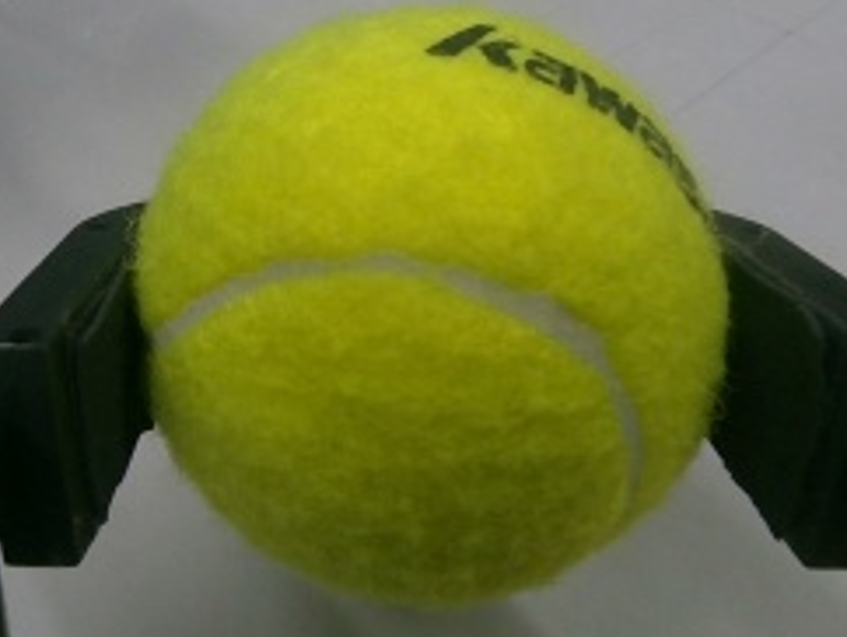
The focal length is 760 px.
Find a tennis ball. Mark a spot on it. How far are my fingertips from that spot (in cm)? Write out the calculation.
Where the fingertips would meet: pixel (412, 278), depth ≈ 11.2 cm
Tennis ball: pixel (432, 278), depth ≈ 5.2 cm
Forward = object depth − fingertip depth = 5.2 − 11.2 = -6.0 cm
Right of the fingertips ≈ -0.3 cm
Down from the fingertips ≈ -0.4 cm
Straight-line distance = √(forward² + right² + down²) = √((-6.0)² + (-0.3)² + (-0.4)²) = 6.0 cm
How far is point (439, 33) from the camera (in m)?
0.062
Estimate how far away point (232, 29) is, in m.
0.254
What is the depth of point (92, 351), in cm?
6.5
